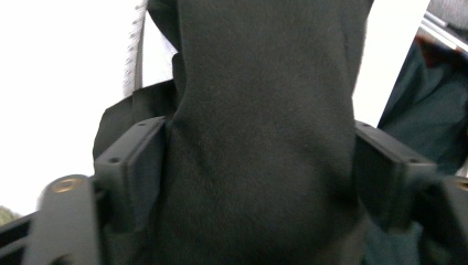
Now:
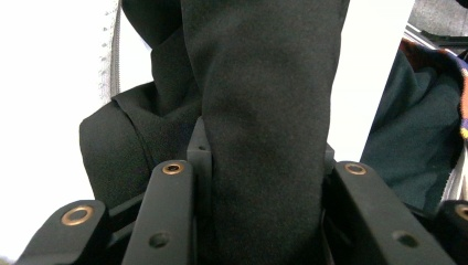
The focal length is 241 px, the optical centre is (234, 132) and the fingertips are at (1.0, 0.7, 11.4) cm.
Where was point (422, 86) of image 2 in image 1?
[432, 82]
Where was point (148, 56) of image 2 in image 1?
[169, 57]
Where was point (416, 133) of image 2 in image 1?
[422, 130]
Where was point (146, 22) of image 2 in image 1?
[169, 27]
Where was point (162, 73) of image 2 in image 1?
[180, 78]
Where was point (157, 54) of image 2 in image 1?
[176, 60]
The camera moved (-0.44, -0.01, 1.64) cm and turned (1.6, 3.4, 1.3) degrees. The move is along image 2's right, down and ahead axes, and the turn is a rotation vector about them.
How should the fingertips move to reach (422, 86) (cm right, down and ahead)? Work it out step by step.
Same point in image 1: (432, 82)
Lens distortion: small
Corrected for the turn = (432, 82) rotated by (-1.6, -3.4, -1.3) degrees = (407, 87)
Disparity in x = 407 − 422 = -15 px
Pixels from centre = 407 − 234 = 173 px
Depth = (focal length × move right − pixels from centre × move ahead) / disparity = (241 × (-0.44) − 173 × 1.64) / (-15) = (-106.04 − 283.72) / (-15) = -389.76 / (-15) = 26.0 cm
Right of the camera ≈ 20.6 cm
Down from the camera ≈ -5.0 cm
Offset = (right, down, depth) − fingertips = (20.6, -5.0, 26.0) − (1.0, 0.7, 11.4) = (19.6, -5.7, 14.6) cm
Is that point where the fingertips would close? no
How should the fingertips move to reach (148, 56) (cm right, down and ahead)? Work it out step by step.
Same point in image 1: (169, 57)
Lens distortion: small
Corrected for the turn = (169, 57) rotated by (-1.6, -3.4, -1.3) degrees = (152, 65)
Disparity in y = 65 − 56 = 9 px, too small to triangulate
Estimated depth ≈ 13.9 cm
Right of the camera = (x − centre x) × depth / focal length = (148 − 234) × 13.9 / 241 = -5.0 cm
Down from the camera = (y − centre y) × depth / focal length = (56 − 132) × 13.9 / 241 = -4.4 cm
Offset = (right, down, depth) − fingertips = (-5.0, -4.4, 13.9) − (1.0, 0.7, 11.4) = (-6.0, -5.1, 2.5) cm
Is that point where the fingertips would close? no
